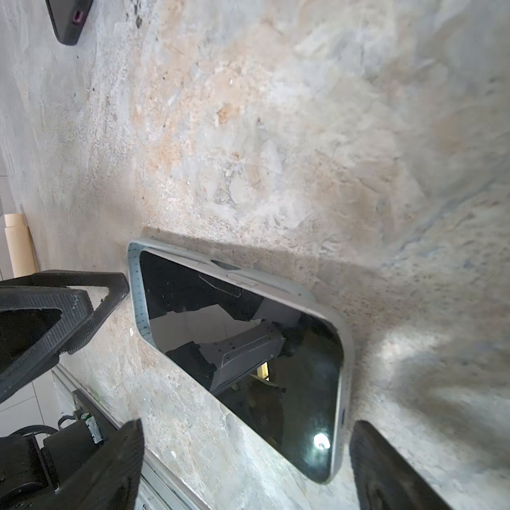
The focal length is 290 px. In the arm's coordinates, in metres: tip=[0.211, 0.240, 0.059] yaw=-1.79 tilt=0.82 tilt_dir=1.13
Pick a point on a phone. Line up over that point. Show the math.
Phone: at (243, 328)
Going straight down, the gripper lands at: (288, 396)
Offset right in the picture ≈ -0.025 m
Offset up in the picture ≈ 0.019 m
Picture right, in the arm's axes = (cos(yaw), sin(yaw)) = (cos(-1.79), sin(-1.79)) = (-0.217, -0.976)
Picture up, in the arm's axes = (-sin(yaw), cos(yaw)) = (0.976, -0.217)
Move = offset right × picture right + offset up × picture up = -0.025 × (-0.217, -0.976) + 0.019 × (0.976, -0.217) = (0.024, 0.020) m
Target = tip + move = (0.211, 0.240) + (0.024, 0.020) = (0.235, 0.260) m
Distance to move = √(0.024² + 0.020²) = 0.031 m
Lined up already (within 0.02 m)? 0.031 ≥ 0.02, so no
